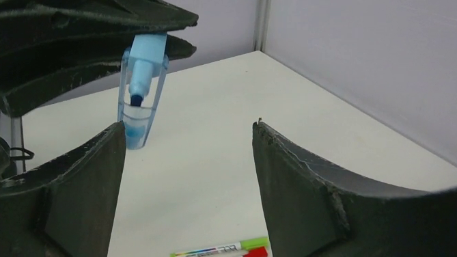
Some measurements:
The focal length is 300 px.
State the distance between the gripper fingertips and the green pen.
Close to 13 inches.
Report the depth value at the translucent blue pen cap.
6 inches.
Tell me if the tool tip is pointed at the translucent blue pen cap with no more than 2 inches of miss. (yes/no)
yes
